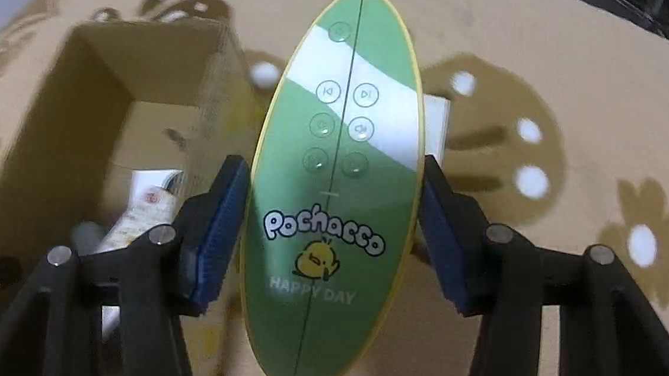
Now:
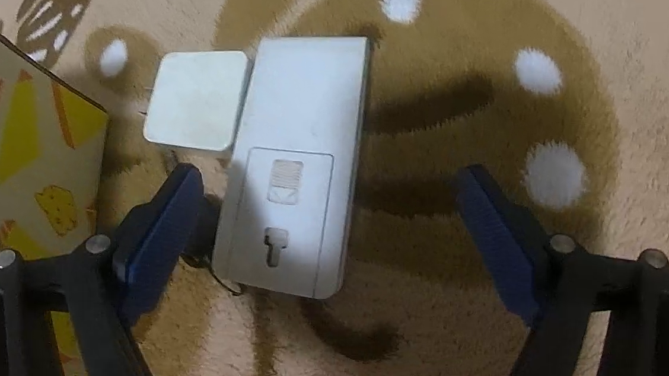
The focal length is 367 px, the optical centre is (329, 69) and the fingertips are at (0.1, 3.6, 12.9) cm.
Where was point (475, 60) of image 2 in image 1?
[497, 119]
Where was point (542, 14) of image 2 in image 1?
[536, 101]
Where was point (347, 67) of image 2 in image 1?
[434, 111]
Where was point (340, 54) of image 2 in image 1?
[434, 105]
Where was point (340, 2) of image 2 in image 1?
[429, 76]
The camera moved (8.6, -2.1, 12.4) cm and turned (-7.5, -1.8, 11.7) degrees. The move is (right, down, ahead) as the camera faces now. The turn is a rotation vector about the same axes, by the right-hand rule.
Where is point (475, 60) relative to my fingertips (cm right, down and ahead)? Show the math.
Same point in image 1: (497, 119)
Lens distortion: too large to triangulate
Estimated depth ≈ 14.7 cm
Right of the camera ≈ 6.2 cm
Down from the camera ≈ -0.4 cm
From the fingertips = (right, down, depth) - fingertips = (6.2, -0.4, 14.7) - (0.1, 3.6, 12.9) = (6.1, -4.0, 1.8) cm
If I closed now, would that point be between the fingertips? no
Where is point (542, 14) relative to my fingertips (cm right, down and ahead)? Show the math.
Same point in image 1: (536, 101)
Lens distortion: too large to triangulate
Estimated depth ≈ 14.9 cm
Right of the camera ≈ 10.0 cm
Down from the camera ≈ -2.6 cm
From the fingertips = (right, down, depth) - fingertips = (10.0, -2.6, 14.9) - (0.1, 3.6, 12.9) = (9.9, -6.2, 2.0) cm
If I closed now, would that point be between the fingertips? no
